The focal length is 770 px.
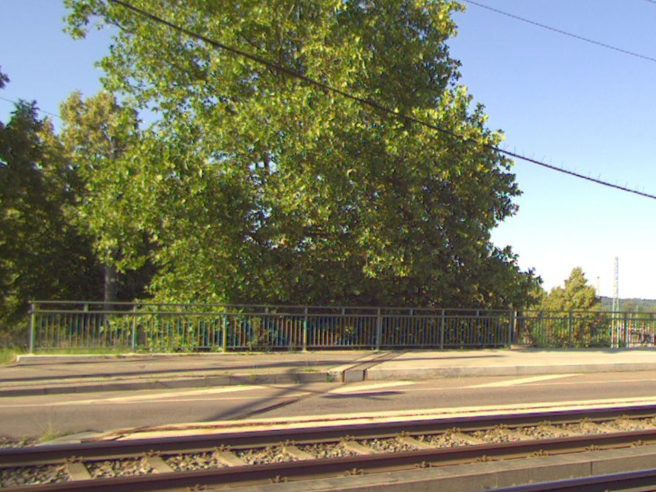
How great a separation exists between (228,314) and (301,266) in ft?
8.12

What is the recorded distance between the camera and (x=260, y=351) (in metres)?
19.3

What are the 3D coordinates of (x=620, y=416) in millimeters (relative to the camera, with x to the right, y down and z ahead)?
(3663, 2043, 9274)

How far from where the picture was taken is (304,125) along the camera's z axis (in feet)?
59.6

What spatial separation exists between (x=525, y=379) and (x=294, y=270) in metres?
7.59

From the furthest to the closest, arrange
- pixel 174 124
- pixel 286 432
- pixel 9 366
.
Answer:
pixel 174 124, pixel 9 366, pixel 286 432

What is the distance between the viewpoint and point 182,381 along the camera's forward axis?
594 inches

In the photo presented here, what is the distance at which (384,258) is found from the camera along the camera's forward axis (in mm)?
20745

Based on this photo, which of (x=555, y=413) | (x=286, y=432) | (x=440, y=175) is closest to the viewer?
(x=286, y=432)

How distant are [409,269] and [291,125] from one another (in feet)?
17.9

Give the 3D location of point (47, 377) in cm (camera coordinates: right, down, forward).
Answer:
(-503, 229, 1441)

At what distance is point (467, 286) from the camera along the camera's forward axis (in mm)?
23399

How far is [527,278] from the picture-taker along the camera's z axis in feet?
76.9

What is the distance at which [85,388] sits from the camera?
13782 millimetres

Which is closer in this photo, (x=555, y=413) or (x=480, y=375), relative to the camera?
(x=555, y=413)

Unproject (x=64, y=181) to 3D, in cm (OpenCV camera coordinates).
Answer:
(-1195, -277, 3714)

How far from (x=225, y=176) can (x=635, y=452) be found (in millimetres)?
14519

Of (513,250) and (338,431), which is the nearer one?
(338,431)

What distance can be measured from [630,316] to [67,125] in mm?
26946

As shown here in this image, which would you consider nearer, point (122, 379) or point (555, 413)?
point (555, 413)

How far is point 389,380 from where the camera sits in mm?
15297

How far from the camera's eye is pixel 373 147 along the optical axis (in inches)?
843

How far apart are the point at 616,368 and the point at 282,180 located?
9.77 meters
